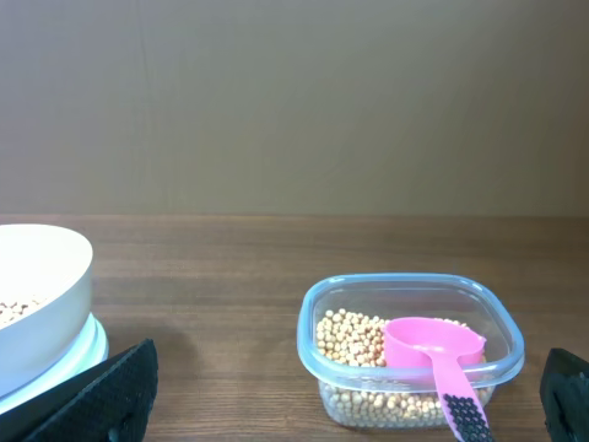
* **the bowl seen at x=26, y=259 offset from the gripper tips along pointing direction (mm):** 220
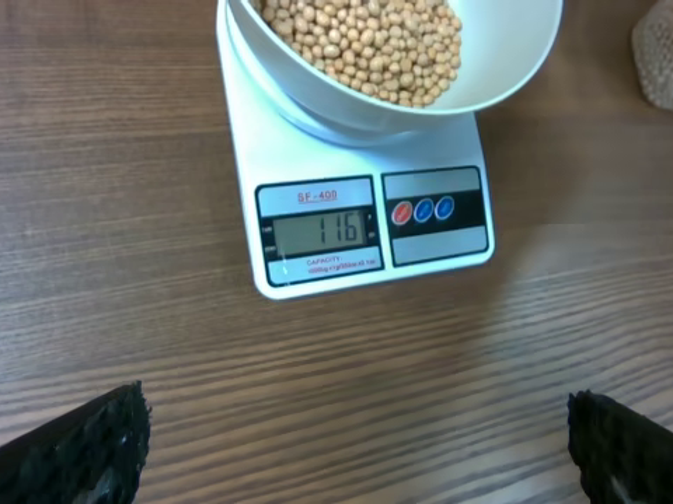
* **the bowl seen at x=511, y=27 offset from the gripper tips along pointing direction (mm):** 201
